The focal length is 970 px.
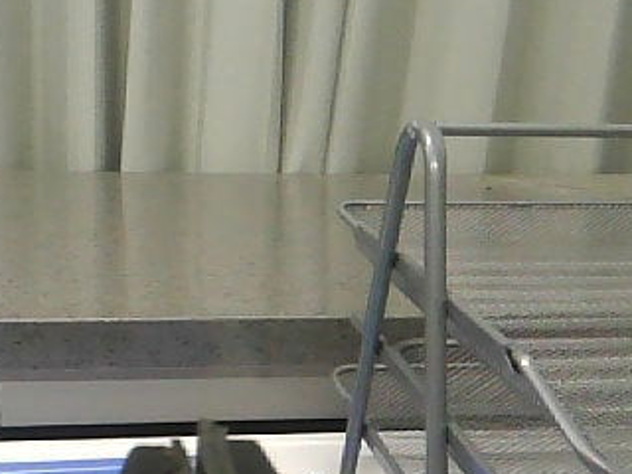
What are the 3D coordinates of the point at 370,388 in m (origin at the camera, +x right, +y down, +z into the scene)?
(0.033, 0.094, 0.606)

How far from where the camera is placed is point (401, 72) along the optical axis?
138.8 cm

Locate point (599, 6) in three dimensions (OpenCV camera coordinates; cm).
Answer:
(37.4, -30.6, 138.0)

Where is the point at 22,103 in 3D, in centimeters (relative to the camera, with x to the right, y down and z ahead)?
(-39.0, -17.9, 126.6)

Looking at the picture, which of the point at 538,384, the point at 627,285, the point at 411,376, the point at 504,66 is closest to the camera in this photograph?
the point at 538,384

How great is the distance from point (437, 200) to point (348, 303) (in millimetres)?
324

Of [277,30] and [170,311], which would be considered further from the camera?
[277,30]

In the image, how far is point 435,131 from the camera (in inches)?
18.39

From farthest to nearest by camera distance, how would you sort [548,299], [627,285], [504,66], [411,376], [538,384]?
[504,66] → [627,285] → [548,299] → [411,376] → [538,384]

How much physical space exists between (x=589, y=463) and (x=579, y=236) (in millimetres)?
356

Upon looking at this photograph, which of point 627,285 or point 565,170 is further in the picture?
point 565,170

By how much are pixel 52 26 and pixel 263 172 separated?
0.34m

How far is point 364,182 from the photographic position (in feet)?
4.27

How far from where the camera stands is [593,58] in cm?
139.2

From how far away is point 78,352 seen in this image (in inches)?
27.24

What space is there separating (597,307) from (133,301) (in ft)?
1.12

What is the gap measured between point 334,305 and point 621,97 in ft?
2.71

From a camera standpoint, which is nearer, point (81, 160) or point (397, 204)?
point (397, 204)

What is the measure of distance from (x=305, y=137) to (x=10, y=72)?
0.40 m

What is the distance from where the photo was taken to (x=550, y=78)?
142.1cm

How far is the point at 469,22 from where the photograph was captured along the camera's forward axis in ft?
4.46

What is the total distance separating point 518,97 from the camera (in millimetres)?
1426

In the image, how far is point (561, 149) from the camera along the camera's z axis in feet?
4.71
